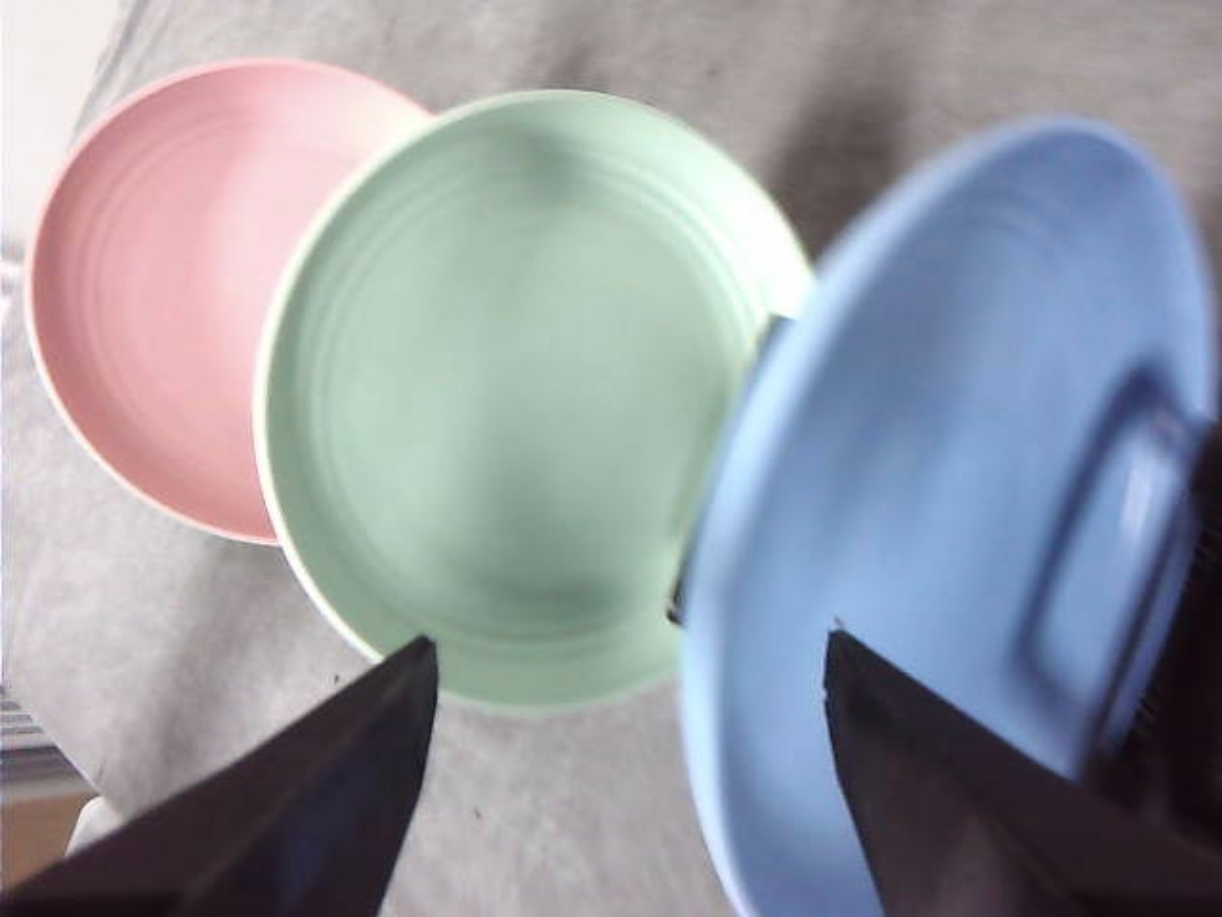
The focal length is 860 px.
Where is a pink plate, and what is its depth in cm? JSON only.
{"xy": [153, 287], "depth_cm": 36.3}
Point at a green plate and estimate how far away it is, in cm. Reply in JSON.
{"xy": [506, 392], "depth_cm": 29.3}
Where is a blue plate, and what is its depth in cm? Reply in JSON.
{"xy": [957, 495], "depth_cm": 22.1}
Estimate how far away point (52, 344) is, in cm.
33.4
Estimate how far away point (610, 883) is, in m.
0.347
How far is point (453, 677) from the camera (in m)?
0.278
